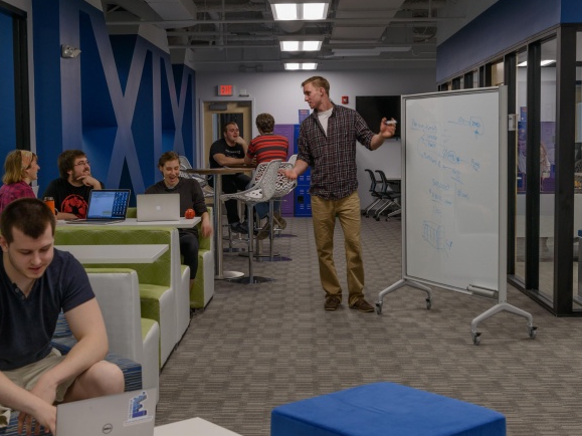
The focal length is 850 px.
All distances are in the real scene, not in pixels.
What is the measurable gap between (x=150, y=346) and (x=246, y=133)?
1368 centimetres

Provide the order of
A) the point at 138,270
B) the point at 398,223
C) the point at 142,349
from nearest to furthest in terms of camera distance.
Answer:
the point at 142,349 → the point at 138,270 → the point at 398,223

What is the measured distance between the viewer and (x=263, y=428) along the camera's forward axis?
3.83 meters

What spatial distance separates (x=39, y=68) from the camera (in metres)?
8.04

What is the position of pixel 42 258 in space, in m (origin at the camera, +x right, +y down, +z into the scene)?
(-0.80, 0.13, 2.70)

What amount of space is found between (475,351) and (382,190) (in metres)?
10.6

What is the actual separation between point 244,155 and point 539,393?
22.4ft

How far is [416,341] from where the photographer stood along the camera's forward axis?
5.62 metres

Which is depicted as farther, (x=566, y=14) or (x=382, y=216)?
(x=382, y=216)

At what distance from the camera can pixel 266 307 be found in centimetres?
683

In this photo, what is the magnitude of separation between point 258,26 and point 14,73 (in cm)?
783

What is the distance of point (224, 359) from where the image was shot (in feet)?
16.9

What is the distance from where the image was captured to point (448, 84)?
11.6 meters

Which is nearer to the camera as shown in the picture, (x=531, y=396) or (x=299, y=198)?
(x=531, y=396)

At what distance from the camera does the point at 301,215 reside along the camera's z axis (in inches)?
662

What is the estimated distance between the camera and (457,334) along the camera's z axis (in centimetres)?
584

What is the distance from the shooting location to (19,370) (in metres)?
2.88

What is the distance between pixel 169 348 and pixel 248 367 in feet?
1.61

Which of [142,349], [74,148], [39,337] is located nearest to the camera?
[39,337]

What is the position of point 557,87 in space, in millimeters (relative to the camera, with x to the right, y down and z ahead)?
(1991, -974, 6372)

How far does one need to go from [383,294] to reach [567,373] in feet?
6.24

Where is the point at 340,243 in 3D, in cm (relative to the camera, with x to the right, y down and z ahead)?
(67, 35, 1147)

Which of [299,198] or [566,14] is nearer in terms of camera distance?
[566,14]
